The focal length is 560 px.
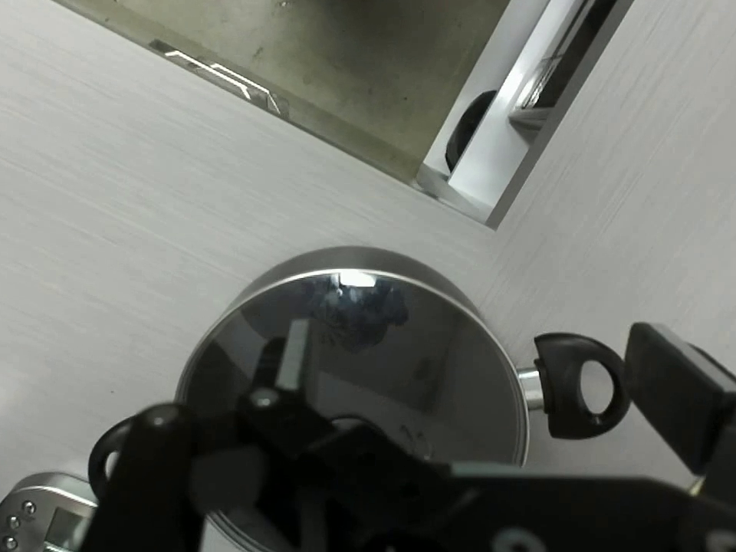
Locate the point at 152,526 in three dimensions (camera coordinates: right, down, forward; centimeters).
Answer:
(-3.2, 3.8, 8.4)

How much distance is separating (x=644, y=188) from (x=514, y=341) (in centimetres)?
16.3

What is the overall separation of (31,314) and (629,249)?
20.19 inches

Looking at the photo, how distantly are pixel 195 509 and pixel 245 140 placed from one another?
0.373 m

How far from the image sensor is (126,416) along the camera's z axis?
1.694ft

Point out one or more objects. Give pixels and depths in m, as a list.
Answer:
- lid (432,382): 0.384 m

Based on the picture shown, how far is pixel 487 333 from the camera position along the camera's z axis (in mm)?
369

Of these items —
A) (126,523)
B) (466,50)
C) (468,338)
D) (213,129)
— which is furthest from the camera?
(466,50)

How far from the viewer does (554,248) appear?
1.530 ft

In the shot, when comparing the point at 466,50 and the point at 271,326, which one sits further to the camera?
the point at 466,50

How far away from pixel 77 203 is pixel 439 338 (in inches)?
12.36

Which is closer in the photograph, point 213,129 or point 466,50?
point 213,129

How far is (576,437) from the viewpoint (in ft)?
1.288

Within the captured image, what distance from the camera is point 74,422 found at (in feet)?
1.704

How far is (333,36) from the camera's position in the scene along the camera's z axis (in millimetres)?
1353

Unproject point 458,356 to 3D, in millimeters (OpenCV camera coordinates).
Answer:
(60, 54, 376)

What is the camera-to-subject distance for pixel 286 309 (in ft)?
1.235

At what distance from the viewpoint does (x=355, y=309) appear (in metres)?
0.372
